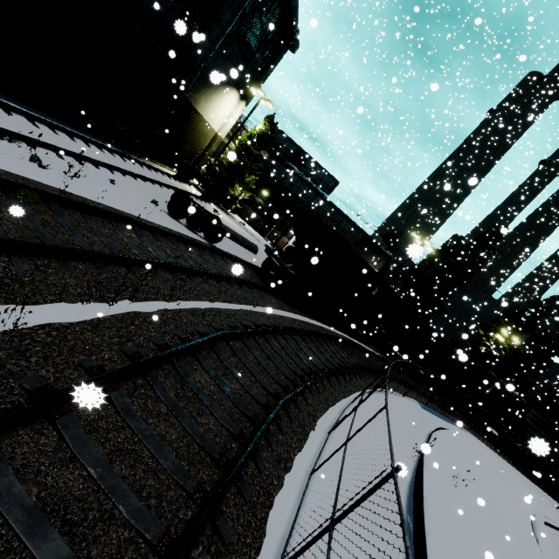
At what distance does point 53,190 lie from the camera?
7.18 meters

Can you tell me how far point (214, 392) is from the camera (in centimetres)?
527

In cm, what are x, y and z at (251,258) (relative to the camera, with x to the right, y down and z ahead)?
(-179, -139, 1819)

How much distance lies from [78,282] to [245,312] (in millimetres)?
5455

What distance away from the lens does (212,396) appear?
515 centimetres

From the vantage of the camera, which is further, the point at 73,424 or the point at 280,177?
the point at 280,177

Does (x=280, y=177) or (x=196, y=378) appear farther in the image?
(x=280, y=177)

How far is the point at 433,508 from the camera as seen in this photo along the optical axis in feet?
24.7

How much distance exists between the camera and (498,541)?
8812 mm

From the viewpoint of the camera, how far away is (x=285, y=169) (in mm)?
30062

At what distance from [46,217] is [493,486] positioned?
21.0m

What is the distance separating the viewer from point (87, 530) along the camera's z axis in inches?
102

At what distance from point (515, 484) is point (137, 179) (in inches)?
1158

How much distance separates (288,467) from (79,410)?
3.70m

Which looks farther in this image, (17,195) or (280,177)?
(280,177)

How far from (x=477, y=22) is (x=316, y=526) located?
11.3 m

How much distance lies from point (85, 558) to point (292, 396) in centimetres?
489

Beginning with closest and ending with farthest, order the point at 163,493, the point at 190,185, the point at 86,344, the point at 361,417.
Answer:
the point at 163,493 < the point at 86,344 < the point at 361,417 < the point at 190,185

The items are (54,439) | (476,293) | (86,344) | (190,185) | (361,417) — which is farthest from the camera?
(476,293)

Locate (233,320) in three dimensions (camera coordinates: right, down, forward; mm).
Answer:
(-1374, 1243, 8375)

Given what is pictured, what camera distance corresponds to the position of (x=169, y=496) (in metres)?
3.28

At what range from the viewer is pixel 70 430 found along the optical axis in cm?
307

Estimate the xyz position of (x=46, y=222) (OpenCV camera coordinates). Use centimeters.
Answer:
(-486, -120, 584)
